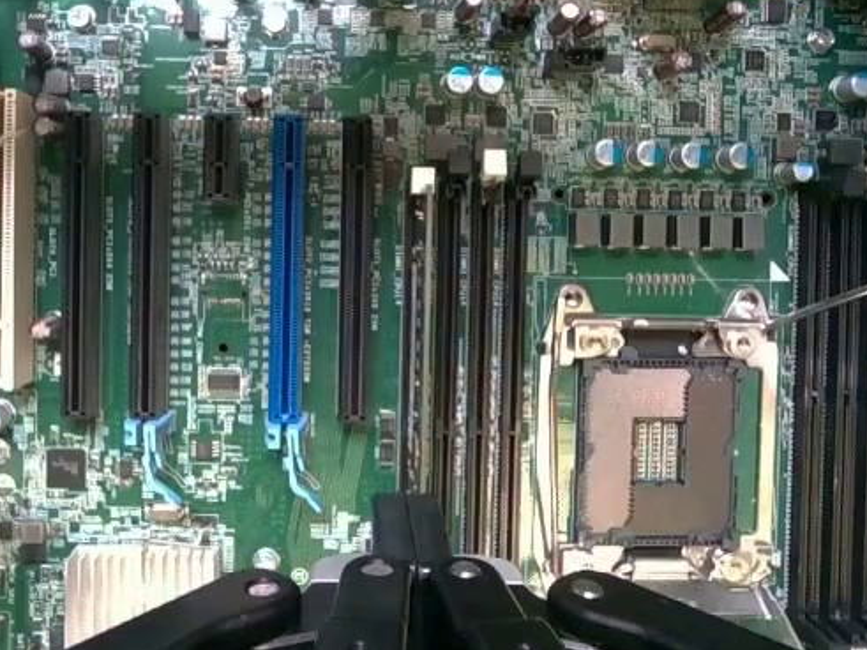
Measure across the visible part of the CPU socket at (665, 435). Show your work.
True size ≈ 7.7 cm
Edge pixels: (537, 433), (777, 437)
Apparent size = √((777 − 537)² + (437 − 433)²) = 240 px
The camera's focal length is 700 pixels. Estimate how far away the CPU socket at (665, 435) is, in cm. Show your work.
Distance from the camera = focal length × true size ÷ apparent size = 700 × 7.7 ÷ 240 = 22.5 cm
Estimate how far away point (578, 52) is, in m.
0.206
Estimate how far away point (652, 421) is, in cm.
21.6
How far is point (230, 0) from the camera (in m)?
0.212
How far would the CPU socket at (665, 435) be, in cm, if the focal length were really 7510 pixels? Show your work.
Distance from the camera = focal length × true size ÷ apparent size = 7510 × 7.7 ÷ 240 = 240.9 cm
